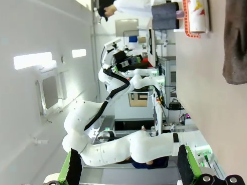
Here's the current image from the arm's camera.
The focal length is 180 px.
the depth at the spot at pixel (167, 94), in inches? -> 88.9
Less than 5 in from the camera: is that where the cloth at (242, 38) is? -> no
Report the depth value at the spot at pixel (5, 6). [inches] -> 69.8
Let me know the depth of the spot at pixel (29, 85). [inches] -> 94.1
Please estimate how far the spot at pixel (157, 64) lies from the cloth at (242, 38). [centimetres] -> 234.3
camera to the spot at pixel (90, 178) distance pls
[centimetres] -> 391.0
